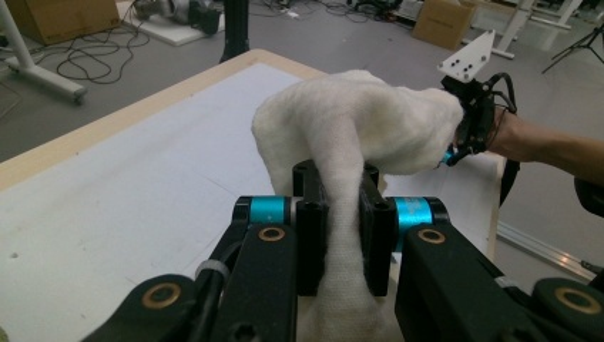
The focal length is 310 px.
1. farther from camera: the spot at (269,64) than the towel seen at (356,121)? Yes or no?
Yes
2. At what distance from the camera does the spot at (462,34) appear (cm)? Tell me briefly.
The spot at (462,34) sits 274 cm from the camera.
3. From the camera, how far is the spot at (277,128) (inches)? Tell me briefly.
Relative to the camera, the spot at (277,128) sits at a depth of 5 in.
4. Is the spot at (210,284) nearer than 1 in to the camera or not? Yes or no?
No
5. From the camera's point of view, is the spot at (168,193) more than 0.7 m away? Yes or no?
No
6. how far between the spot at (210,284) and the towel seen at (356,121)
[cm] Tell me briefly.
As the crow flies, the spot at (210,284) to the towel seen at (356,121) is 8 cm.
